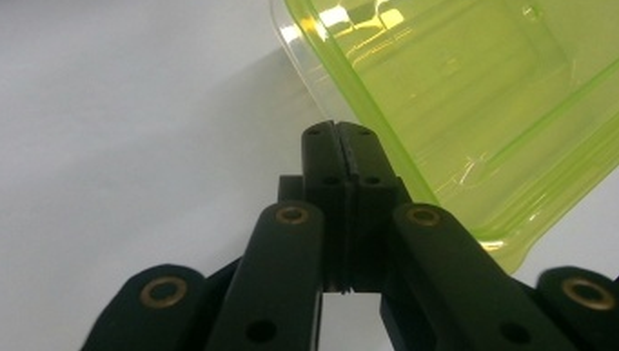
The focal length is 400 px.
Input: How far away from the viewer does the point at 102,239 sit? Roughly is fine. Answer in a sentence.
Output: The estimated depth of the point at 102,239 from the camera is 130mm.
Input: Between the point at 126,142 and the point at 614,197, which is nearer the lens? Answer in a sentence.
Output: Of the point at 126,142 and the point at 614,197, the one nearer the lens is the point at 126,142.
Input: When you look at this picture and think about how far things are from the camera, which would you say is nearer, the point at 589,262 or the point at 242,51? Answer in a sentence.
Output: From the camera's viewpoint, the closer of the point at 589,262 and the point at 242,51 is the point at 242,51.
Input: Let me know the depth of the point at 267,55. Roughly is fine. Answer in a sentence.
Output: The point at 267,55 is at a depth of 152mm.
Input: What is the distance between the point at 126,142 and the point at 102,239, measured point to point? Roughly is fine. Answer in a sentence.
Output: From the point at 126,142 to the point at 102,239 it is 33mm.
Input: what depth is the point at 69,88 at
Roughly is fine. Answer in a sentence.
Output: The distance between the lens and the point at 69,88 is 133mm.
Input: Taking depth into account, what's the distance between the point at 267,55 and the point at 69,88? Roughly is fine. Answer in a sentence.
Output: The 3D distance between the point at 267,55 and the point at 69,88 comes to 70mm.
